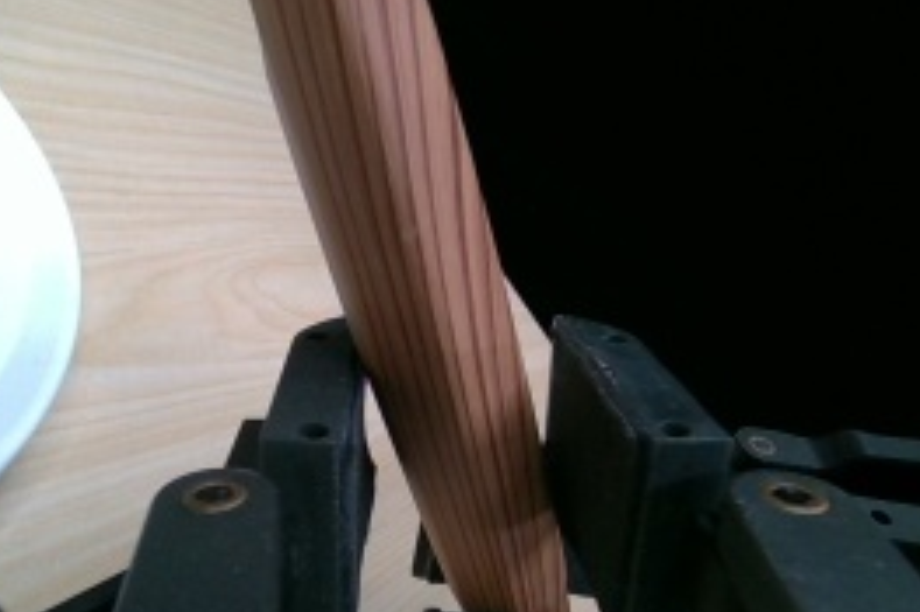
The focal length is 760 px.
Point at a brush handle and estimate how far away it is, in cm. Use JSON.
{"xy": [351, 40], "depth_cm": 7.7}
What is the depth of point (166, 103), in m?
0.303
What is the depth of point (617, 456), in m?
0.085
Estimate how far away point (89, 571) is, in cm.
17.5
